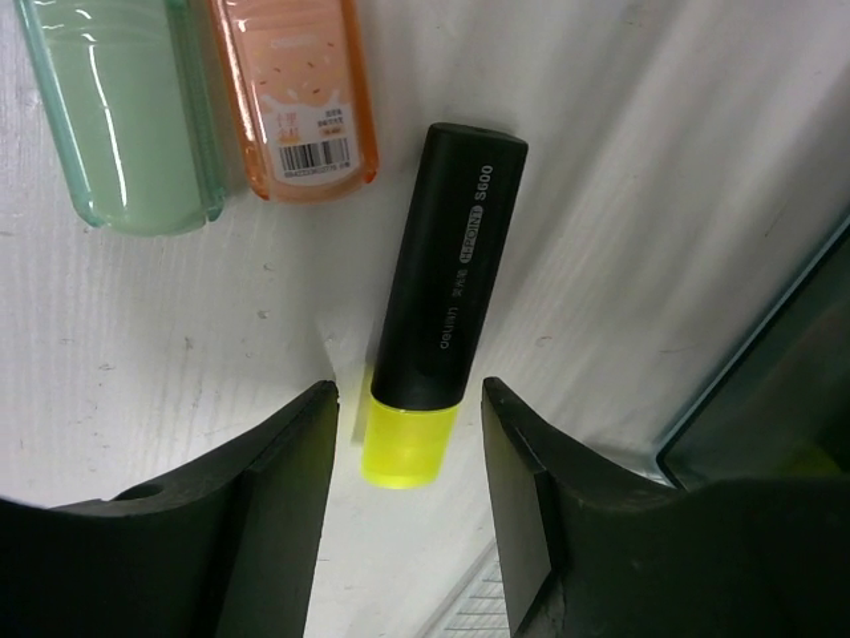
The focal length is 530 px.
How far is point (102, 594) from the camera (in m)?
0.05
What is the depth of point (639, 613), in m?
0.05
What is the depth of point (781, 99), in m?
0.14
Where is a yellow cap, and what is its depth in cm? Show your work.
Location: (405, 439)
Edges: (366, 441), (445, 450)
Size in the image = √((445 - 366)² + (450 - 441)²) = 80 px
Physical size ≈ 2.4 cm
Distance = focal length × physical size / size in the image = 530 × 2.4 / 80 = 15.9 cm
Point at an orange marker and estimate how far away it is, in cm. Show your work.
Location: (290, 52)
Edges: (233, 106), (367, 85)
Size in the image = √((367 - 233)² + (106 - 85)²) = 136 px
Physical size ≈ 2.5 cm
Distance = focal length × physical size / size in the image = 530 × 2.5 / 136 = 9.7 cm
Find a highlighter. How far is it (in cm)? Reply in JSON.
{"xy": [470, 172], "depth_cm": 11.5}
